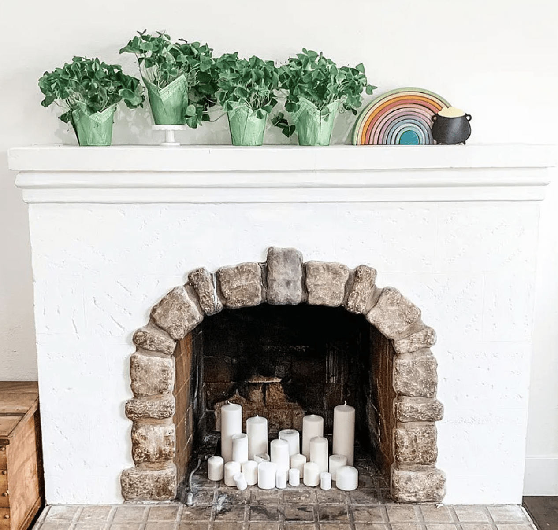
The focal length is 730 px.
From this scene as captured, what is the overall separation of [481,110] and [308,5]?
2.36 ft

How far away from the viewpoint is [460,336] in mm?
2438

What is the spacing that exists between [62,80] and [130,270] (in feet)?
2.11

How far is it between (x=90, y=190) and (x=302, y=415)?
130 cm

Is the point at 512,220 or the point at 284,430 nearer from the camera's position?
the point at 512,220

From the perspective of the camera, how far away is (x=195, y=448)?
2.90 m

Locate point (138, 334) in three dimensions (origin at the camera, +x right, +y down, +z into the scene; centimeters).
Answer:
(-47, 23, 241)

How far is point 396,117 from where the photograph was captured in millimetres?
2557

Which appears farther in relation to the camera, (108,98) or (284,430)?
(284,430)

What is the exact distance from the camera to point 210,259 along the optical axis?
2385 millimetres

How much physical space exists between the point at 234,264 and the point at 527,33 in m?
1.33

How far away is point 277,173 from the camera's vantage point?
2295mm

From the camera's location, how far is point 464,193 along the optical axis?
2.34m

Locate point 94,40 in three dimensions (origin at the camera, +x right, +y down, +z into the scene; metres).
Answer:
(-0.65, -0.79, 2.56)

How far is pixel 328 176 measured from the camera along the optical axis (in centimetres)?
229

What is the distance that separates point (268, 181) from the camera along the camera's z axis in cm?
230

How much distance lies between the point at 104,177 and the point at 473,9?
1413 mm

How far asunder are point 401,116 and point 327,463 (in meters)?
1.31

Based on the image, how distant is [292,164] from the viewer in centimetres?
227

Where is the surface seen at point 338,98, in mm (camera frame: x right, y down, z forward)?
(196, -546, 2385)
